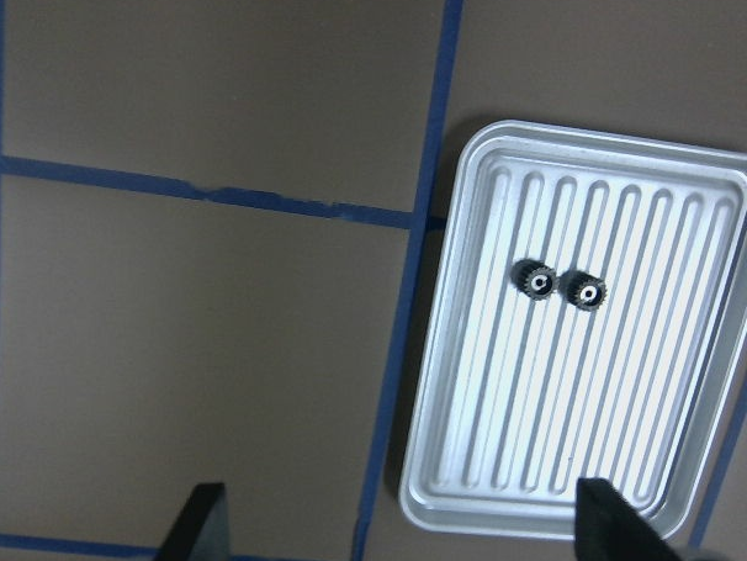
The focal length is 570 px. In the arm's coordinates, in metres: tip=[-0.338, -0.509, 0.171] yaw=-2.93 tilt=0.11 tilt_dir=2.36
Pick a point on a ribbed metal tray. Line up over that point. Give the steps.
Ribbed metal tray: pixel (545, 392)
Going straight down, the gripper lands at: (356, 325)
Gap right in the image ≈ 0.120 m
Gap up in the image ≈ -0.047 m
Image right, in the arm's axes = (cos(yaw), sin(yaw)) = (cos(-2.93), sin(-2.93)) = (-0.978, -0.210)
Image up, in the arm's axes = (-sin(yaw), cos(yaw)) = (0.210, -0.978)
Move = gap right * image right + gap up * image up = 0.120 * (-0.978, -0.210) + (-0.047) * (0.210, -0.978) = (-0.127, 0.021) m
Goal = tip + move = (-0.338, -0.509) + (-0.127, 0.021) = (-0.465, -0.488) m
Distance to move = sqrt((-0.127)^2 + 0.021^2) = 0.129 m
Already lined up (within 0.02 m)? 0.129 >= 0.02, so no
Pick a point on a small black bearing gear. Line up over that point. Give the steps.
Small black bearing gear: pixel (534, 278)
Going straight down, the gripper lands at: (356, 325)
Gap right in the image ≈ 0.104 m
Gap up in the image ≈ 0.029 m
Image right, in the arm's axes = (cos(yaw), sin(yaw)) = (cos(-2.93), sin(-2.93)) = (-0.978, -0.210)
Image up, in the arm's axes = (-sin(yaw), cos(yaw)) = (0.210, -0.978)
Move = gap right * image right + gap up * image up = 0.104 * (-0.978, -0.210) + 0.029 * (0.210, -0.978) = (-0.096, -0.050) m
Goal = tip + move = (-0.338, -0.509) + (-0.096, -0.050) = (-0.434, -0.559) m
Distance to move = sqrt((-0.096)^2 + (-0.050)^2) = 0.108 m
Already lined up (within 0.02 m)? 0.108 >= 0.02, so no
